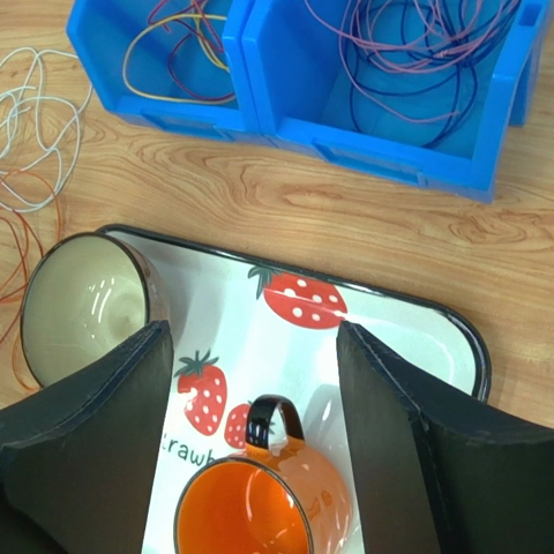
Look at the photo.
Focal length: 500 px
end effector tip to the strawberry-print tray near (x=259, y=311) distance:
23.1 centimetres.
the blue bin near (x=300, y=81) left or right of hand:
Right.
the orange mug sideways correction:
Right 0.8 centimetres.
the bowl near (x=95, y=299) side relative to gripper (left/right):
Left.
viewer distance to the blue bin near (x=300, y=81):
33.6 centimetres.
